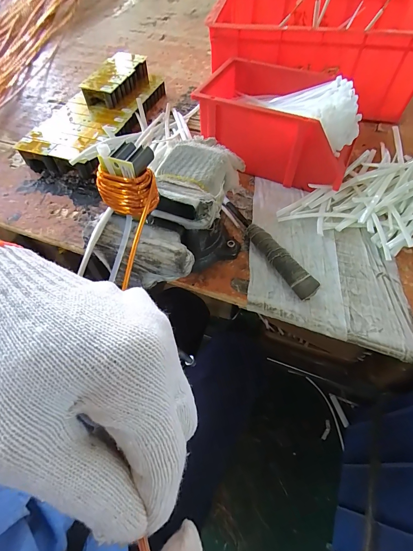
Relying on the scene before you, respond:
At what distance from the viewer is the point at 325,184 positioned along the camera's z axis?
1.492 feet

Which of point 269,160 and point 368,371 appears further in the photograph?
point 368,371

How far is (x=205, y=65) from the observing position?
738mm

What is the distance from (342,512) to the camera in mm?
844

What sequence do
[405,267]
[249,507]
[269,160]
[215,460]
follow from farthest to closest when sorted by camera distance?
1. [215,460]
2. [249,507]
3. [269,160]
4. [405,267]

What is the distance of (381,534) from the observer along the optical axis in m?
0.631

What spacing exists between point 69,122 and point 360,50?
54.8 centimetres

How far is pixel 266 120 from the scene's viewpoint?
1.350 ft

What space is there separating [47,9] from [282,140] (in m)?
0.918

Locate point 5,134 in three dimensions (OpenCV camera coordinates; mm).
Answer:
(-411, -288, 587)

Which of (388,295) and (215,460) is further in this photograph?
(215,460)

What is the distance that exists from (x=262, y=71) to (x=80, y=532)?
0.707 m

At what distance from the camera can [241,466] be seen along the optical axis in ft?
3.229

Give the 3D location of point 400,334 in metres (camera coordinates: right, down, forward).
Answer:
(0.231, 0.070, 0.342)

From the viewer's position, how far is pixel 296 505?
2.882 feet

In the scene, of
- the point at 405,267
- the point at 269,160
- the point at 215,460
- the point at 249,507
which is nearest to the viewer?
the point at 405,267

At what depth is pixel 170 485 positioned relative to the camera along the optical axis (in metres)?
0.117

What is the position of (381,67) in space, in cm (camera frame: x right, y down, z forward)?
(31.7, -37.7, 52.1)

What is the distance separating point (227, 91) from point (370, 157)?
28.2 cm

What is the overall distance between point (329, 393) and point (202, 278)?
0.872 meters

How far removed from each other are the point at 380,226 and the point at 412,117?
36.1 centimetres

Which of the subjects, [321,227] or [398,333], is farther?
[321,227]

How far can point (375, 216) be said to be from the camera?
16.46 inches
